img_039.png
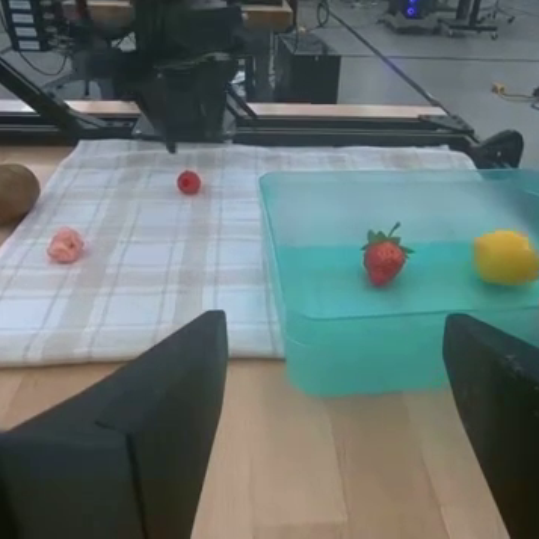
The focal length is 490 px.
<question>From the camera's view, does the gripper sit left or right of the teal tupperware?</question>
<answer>Left.</answer>
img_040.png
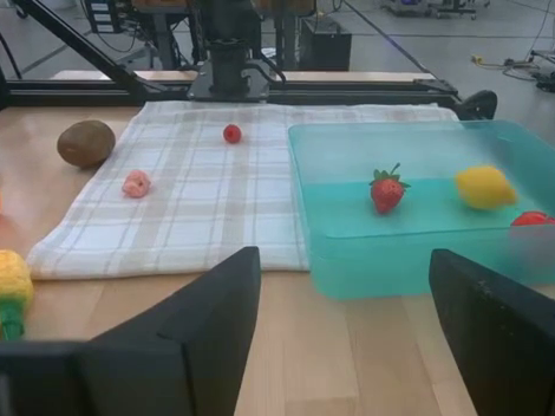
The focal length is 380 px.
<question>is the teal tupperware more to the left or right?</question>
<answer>Right.</answer>
